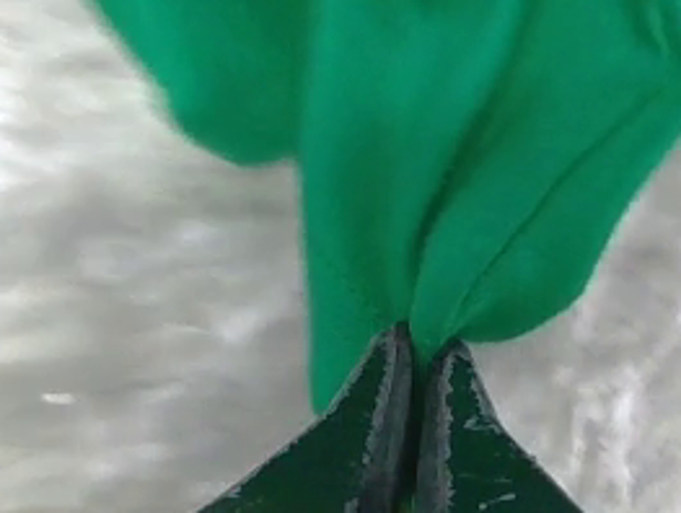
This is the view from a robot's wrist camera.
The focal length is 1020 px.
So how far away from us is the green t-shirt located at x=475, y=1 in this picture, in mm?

~208 millimetres

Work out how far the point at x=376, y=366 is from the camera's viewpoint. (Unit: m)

~0.129 metres

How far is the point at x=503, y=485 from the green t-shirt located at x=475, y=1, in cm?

~13.9 centimetres

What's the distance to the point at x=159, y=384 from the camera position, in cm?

~23.5 centimetres

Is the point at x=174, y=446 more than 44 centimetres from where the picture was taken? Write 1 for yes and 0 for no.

0

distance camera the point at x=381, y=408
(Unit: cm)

~11.4 centimetres

